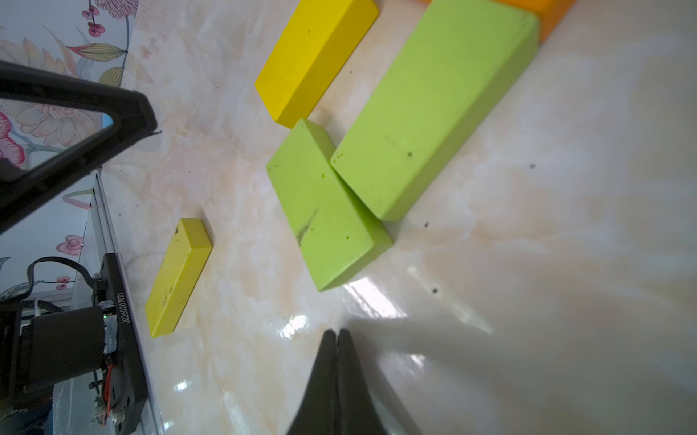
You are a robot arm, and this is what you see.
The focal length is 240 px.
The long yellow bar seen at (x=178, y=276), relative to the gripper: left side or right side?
left

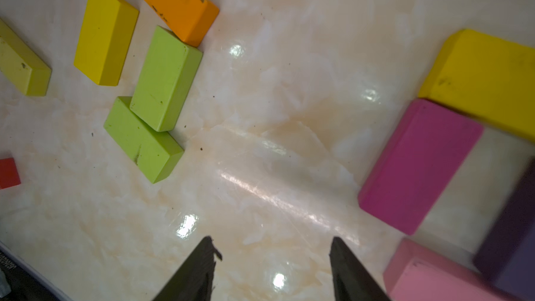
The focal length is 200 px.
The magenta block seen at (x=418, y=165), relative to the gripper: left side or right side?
right

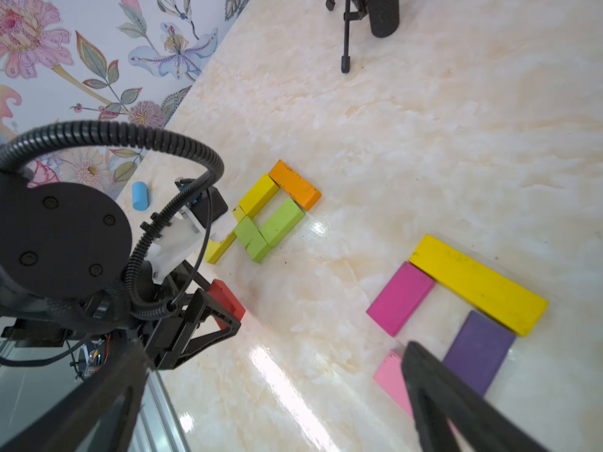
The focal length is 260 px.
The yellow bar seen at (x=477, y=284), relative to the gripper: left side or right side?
right

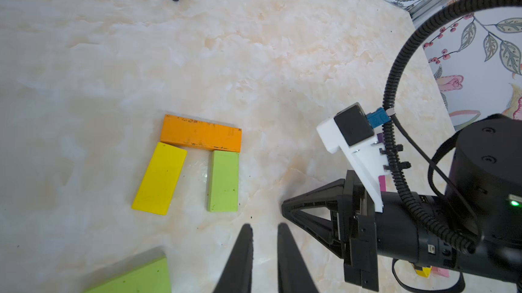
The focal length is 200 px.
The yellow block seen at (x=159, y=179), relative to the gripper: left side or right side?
left

